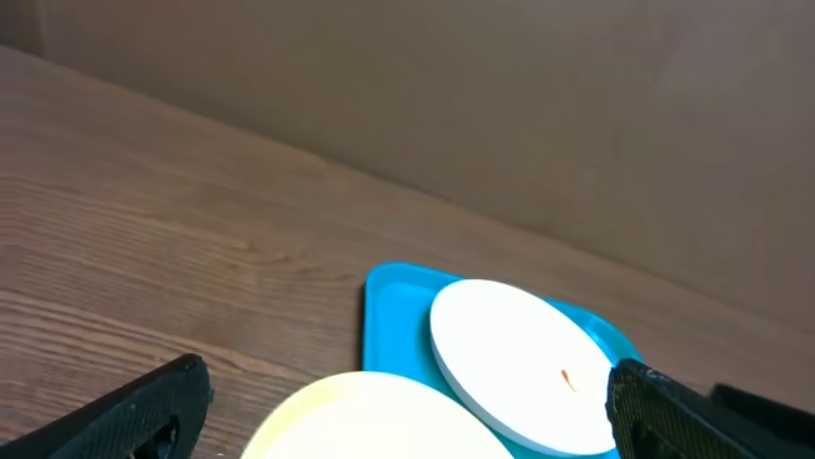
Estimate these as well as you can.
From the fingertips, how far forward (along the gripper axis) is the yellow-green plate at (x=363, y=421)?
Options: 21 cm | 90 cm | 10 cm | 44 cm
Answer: 10 cm
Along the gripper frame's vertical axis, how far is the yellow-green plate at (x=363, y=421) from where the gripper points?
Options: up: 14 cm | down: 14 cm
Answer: down: 14 cm
